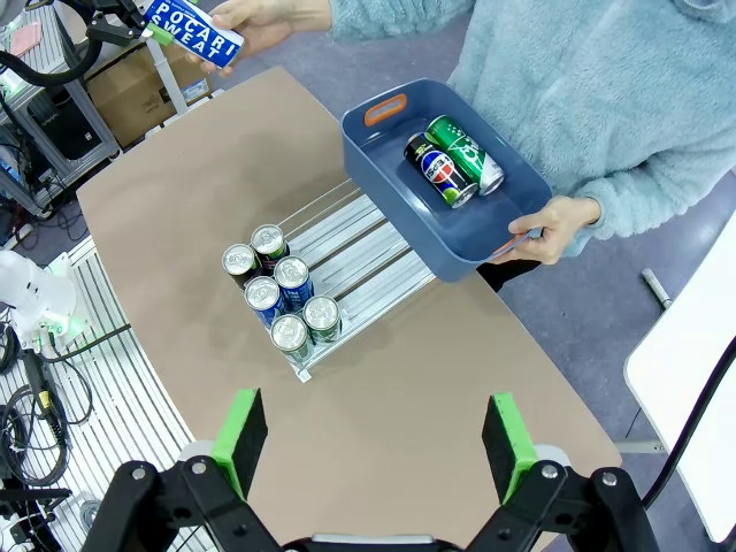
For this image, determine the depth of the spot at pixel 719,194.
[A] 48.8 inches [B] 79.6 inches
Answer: B
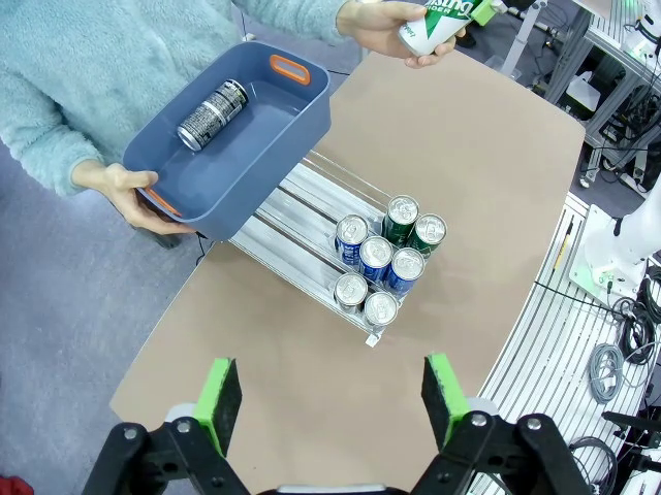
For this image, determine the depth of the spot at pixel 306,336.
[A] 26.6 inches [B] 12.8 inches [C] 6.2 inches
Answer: A
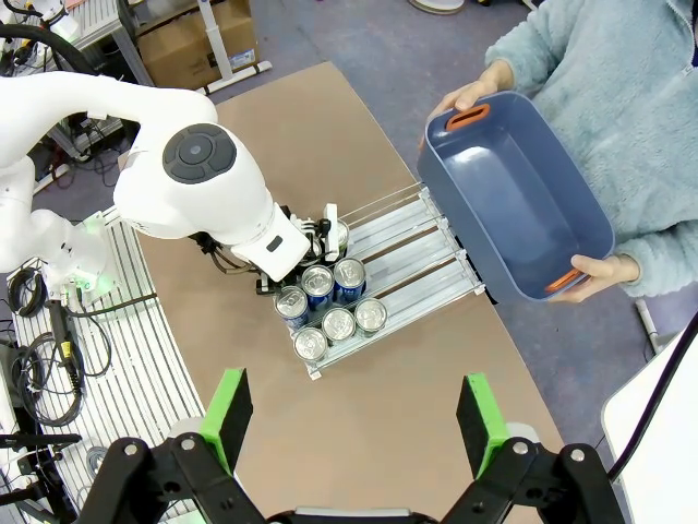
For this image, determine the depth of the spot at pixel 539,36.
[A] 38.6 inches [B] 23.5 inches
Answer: B
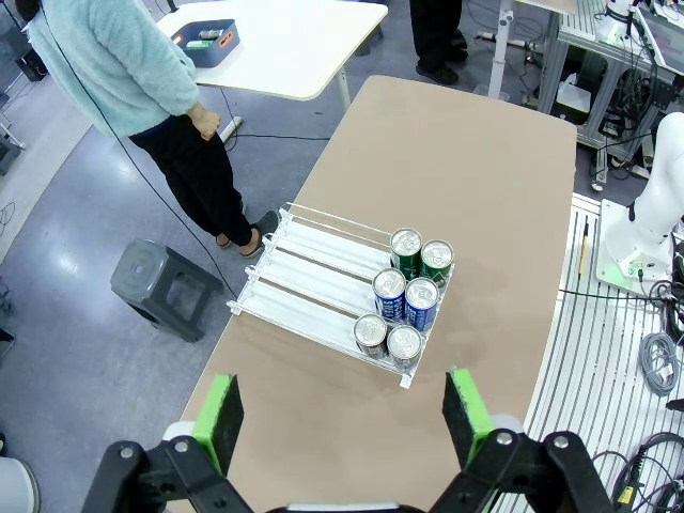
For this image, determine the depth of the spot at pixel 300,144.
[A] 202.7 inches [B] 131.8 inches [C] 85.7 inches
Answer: C
